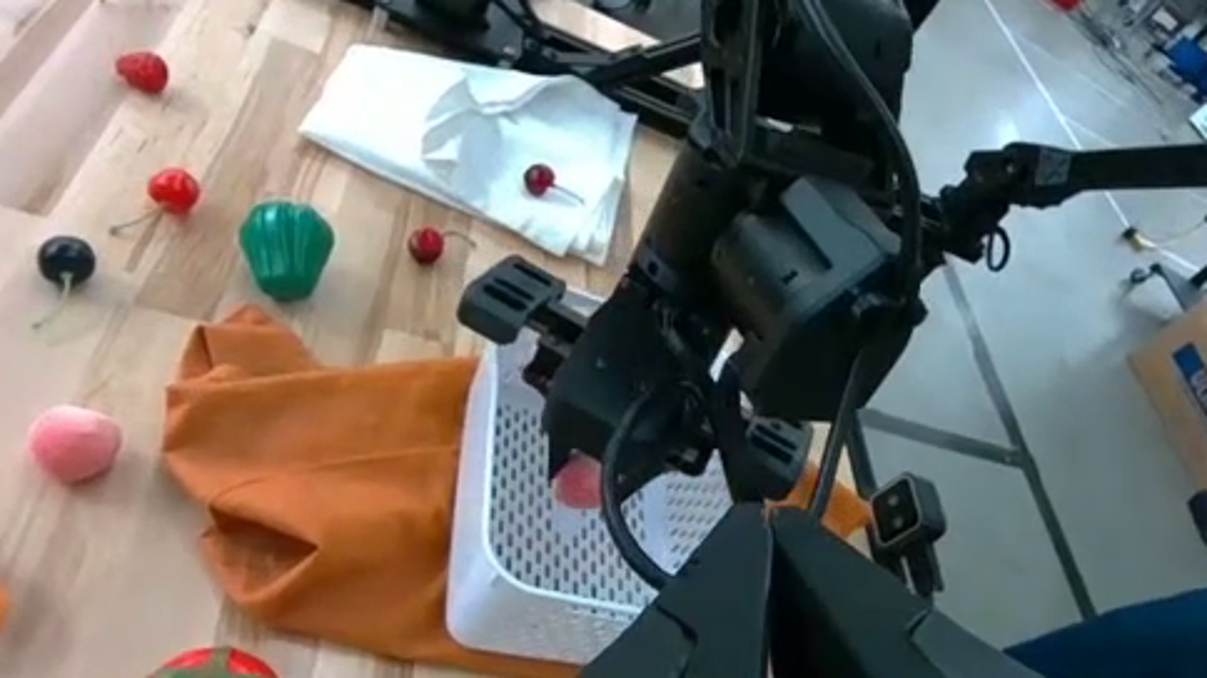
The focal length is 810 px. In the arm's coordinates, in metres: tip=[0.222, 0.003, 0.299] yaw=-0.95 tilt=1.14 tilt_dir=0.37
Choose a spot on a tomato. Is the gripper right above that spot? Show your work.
Tomato: at (210, 676)
Going straight down, the gripper lands: below the picture
Offset right in the picture ≈ -0.080 m
Offset up in the picture ≈ 0.068 m
Picture right, in the arm's axes = (cos(yaw), sin(yaw)) = (cos(-0.95), sin(-0.95)) = (0.582, -0.813)
Picture up, in the arm's axes = (-sin(yaw), cos(yaw)) = (0.813, 0.582)
Move = offset right × picture right + offset up × picture up = -0.080 × (0.582, -0.813) + 0.068 × (0.813, 0.582) = (0.009, 0.105) m
Goal = tip + move = (0.222, 0.003) + (0.009, 0.105) = (0.231, 0.108) m
Length of the move = √(0.009² + 0.105²) = 0.105 m
Lined up (within 0.02 m)? 0.105 ≥ 0.02, so no
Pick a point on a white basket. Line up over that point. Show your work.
White basket: at (547, 594)
Going straight down, the gripper lands: below the picture
Offset right in the picture ≈ 0.032 m
Offset up in the picture ≈ 0.109 m
Picture right, in the arm's axes = (cos(yaw), sin(yaw)) = (cos(-0.95), sin(-0.95)) = (0.582, -0.813)
Picture up, in the arm's axes = (-sin(yaw), cos(yaw)) = (0.813, 0.582)
Move = offset right × picture right + offset up × picture up = 0.032 × (0.582, -0.813) + 0.109 × (0.813, 0.582) = (0.107, 0.037) m
Goal = tip + move = (0.222, 0.003) + (0.107, 0.037) = (0.329, 0.040) m
Length of the move = √(0.107² + 0.037²) = 0.113 m
Already lined up (within 0.02 m)? 0.113 ≥ 0.02, so no
